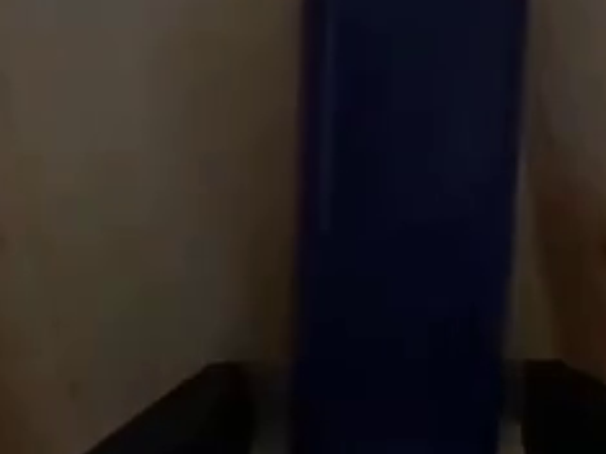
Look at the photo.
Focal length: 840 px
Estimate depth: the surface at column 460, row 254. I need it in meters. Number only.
0.094

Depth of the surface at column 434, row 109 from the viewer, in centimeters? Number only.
9.2

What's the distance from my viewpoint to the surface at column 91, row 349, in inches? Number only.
4.2

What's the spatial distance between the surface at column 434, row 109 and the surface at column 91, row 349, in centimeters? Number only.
5.3

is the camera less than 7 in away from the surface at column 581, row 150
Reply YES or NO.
YES.

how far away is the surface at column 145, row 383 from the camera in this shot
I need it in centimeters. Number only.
10.9

